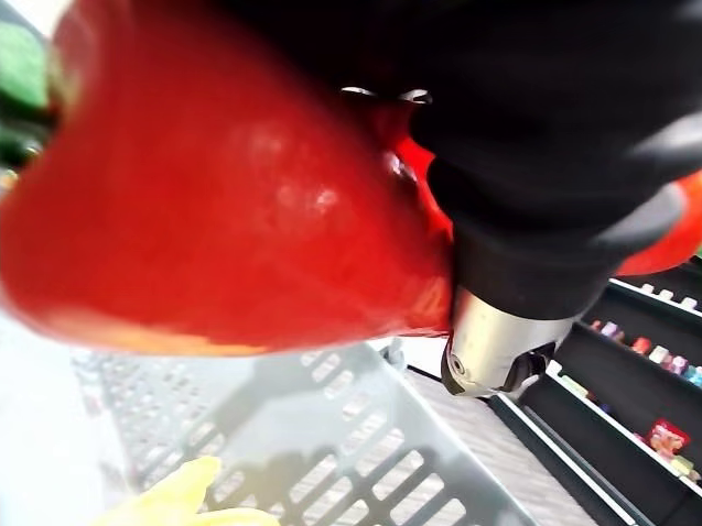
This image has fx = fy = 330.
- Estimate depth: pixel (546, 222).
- About 65 millimetres
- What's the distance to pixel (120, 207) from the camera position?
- About 51 millimetres
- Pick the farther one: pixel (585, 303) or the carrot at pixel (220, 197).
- Pixel (585, 303)
